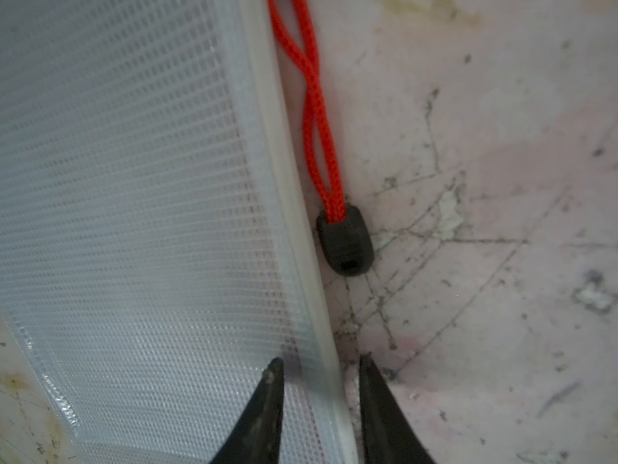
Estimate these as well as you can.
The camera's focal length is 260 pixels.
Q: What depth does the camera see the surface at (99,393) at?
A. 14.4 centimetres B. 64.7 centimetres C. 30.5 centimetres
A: A
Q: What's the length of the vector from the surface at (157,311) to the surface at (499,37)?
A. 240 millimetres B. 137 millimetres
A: B
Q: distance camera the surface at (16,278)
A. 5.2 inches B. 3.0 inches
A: A
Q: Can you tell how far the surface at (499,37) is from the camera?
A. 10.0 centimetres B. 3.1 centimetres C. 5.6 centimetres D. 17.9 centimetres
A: C
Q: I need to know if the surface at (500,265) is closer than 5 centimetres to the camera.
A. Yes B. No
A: B
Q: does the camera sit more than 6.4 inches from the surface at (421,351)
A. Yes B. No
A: B
